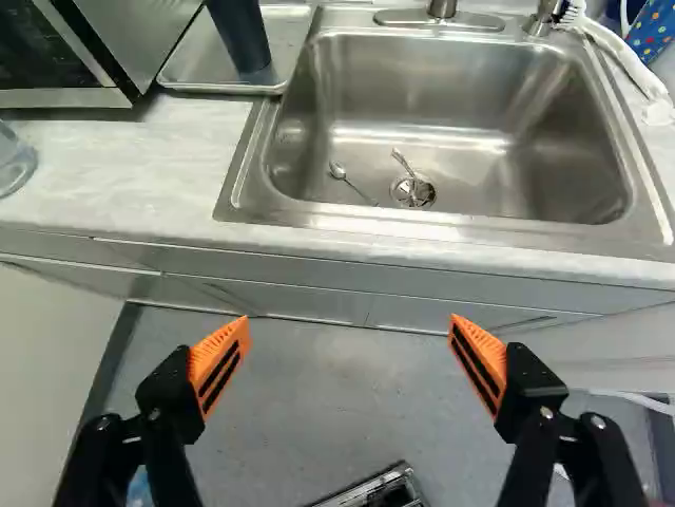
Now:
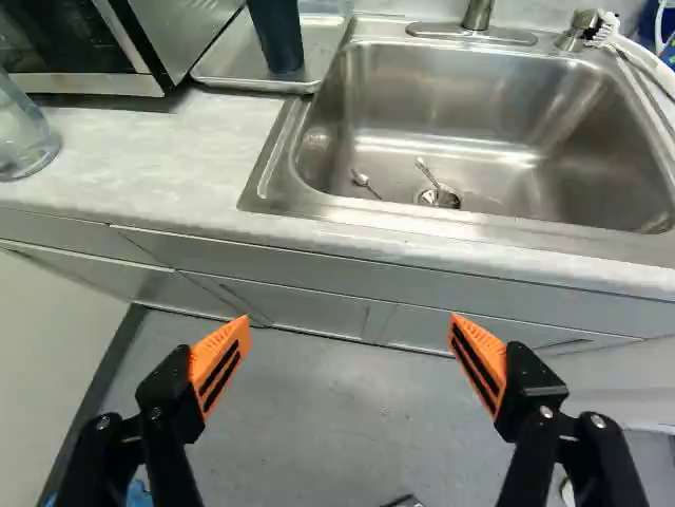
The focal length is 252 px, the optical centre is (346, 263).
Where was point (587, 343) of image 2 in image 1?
[551, 320]
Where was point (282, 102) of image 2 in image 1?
[251, 105]
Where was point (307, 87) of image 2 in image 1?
[274, 89]
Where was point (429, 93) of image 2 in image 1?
[401, 82]
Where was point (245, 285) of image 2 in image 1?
[232, 283]
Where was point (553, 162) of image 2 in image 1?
[524, 146]
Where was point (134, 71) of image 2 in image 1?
[100, 85]
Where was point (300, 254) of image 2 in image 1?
[281, 257]
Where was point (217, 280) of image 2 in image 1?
[206, 280]
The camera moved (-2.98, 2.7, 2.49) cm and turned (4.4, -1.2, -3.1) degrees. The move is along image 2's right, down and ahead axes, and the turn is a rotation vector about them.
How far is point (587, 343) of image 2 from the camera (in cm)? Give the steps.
In image 1: (551, 320)
Lens distortion: too large to triangulate
Estimated depth ≈ 48.9 cm
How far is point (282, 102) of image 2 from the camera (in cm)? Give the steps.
In image 1: (251, 105)
Lens distortion: small
With the camera's turn undone = (251, 105) rotated by (-4.4, 1.2, 3.1) degrees = (269, 127)
Shift in y = 127 - 102 = 25 px
Pixels from centre = 127 - 263 = -136 px
Depth = (focal length × move down - pixels from centre × move ahead) / shift = (252 × 2.7 - (-136) × 2.49) / 25 = (680.4 - (-338.64)) / 25 = 1019.04 / 25 = 40.8 cm
